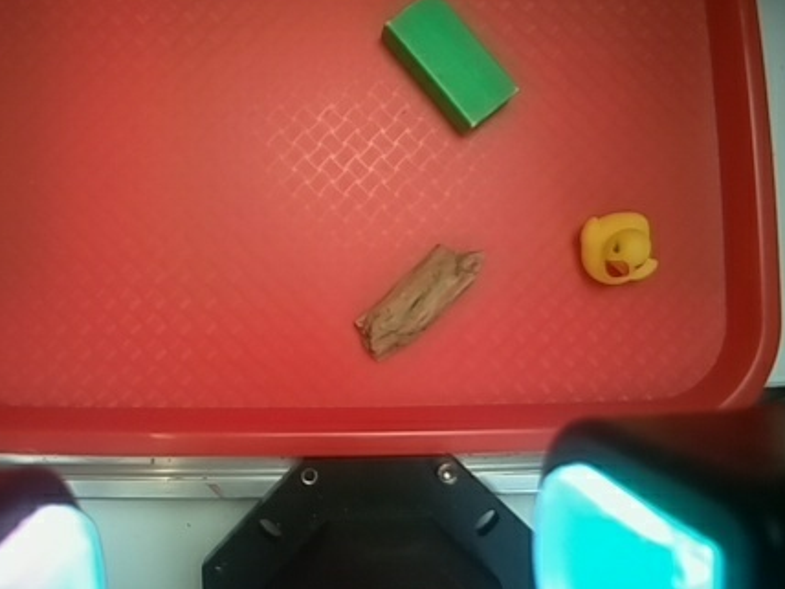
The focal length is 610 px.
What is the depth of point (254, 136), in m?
0.275
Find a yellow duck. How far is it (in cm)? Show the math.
Position in the image: (617, 250)
Endpoints: (581, 256), (651, 242)
Size in the image = √((651 − 581)² + (256 − 242)²) = 71 px
True size ≈ 3.1 cm
Depth = focal length × true size / size in the image = 610 × 3.1 / 71 = 26.6 cm
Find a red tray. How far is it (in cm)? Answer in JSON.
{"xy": [132, 151], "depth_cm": 27.2}
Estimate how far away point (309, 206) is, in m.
0.275
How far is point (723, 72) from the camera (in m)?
0.283
